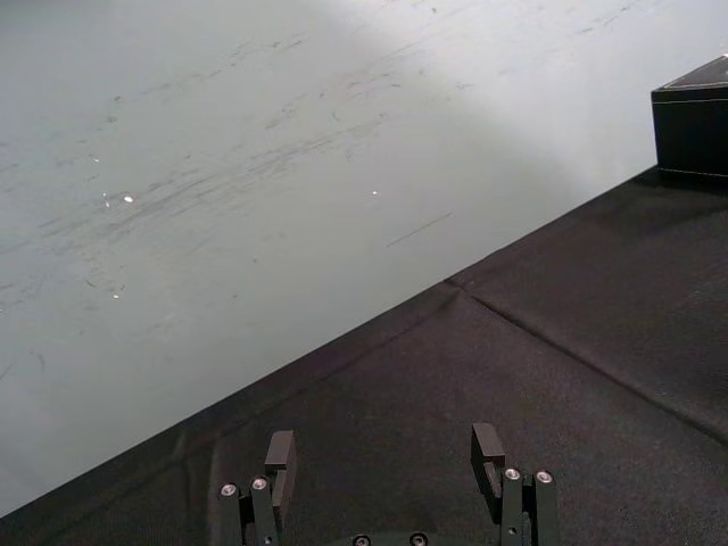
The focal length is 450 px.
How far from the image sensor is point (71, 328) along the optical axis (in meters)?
0.59

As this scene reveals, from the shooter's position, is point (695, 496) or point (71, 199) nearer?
point (695, 496)

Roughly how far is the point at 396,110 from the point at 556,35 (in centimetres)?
26.7

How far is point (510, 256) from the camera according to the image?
0.55 meters

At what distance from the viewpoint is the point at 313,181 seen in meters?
0.61

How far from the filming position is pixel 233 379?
0.66m

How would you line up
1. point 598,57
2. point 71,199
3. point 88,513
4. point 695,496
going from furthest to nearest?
point 598,57 → point 71,199 → point 88,513 → point 695,496

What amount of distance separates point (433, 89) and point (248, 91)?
9.84 inches

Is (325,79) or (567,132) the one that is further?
(567,132)

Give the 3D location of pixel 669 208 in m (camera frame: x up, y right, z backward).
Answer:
(0.069, 0.323, -0.479)

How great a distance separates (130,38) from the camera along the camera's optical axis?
0.53 m

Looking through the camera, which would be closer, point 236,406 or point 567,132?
point 236,406

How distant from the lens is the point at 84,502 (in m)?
0.46

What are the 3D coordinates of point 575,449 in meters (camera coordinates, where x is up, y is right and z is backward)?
(-0.109, 0.128, -0.277)

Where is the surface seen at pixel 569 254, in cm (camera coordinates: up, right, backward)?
(2.1, 21.9, -49.0)

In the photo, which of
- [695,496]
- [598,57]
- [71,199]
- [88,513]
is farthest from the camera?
[598,57]

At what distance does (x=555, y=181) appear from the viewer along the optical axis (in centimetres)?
72.5

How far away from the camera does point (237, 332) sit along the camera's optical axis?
0.65 metres

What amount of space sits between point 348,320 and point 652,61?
629 millimetres

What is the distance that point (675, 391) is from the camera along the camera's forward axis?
27.7 centimetres

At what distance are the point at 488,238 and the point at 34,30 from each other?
65.1 centimetres

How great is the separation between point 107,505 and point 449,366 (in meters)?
0.36

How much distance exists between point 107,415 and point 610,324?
648 mm
